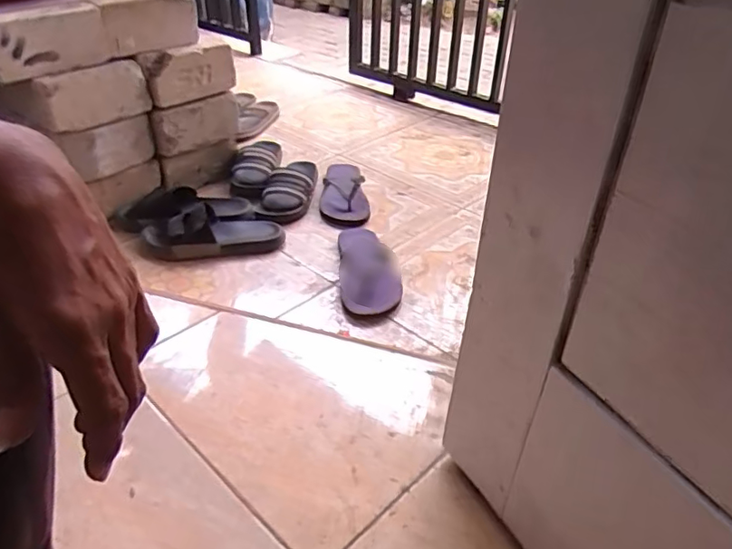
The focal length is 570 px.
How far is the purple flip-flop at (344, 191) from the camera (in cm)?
132.3
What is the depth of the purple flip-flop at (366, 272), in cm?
106.9
